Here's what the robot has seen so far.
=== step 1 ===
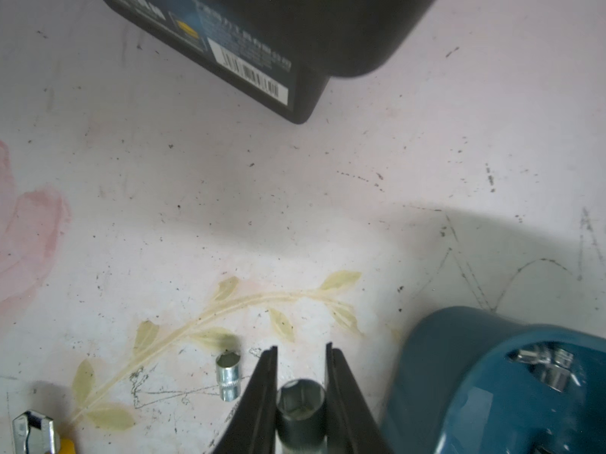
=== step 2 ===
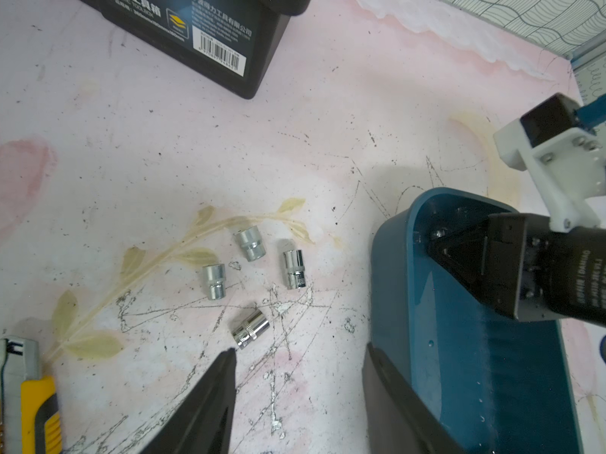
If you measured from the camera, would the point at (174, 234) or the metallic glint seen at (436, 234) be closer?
point at (174, 234)
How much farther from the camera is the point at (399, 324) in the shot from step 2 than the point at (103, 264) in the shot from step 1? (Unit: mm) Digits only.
28
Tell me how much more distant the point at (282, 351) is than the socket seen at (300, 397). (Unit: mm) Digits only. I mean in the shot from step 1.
89
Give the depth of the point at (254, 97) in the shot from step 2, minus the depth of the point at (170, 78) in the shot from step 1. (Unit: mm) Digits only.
86
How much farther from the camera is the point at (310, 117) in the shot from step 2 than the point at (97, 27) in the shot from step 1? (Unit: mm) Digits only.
111
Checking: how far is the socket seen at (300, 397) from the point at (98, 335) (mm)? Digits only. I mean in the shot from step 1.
148
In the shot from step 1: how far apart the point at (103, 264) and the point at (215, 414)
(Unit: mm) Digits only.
116
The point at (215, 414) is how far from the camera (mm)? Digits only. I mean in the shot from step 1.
170
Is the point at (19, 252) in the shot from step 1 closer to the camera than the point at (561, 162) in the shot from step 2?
yes
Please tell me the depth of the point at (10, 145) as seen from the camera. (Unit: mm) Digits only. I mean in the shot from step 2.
168
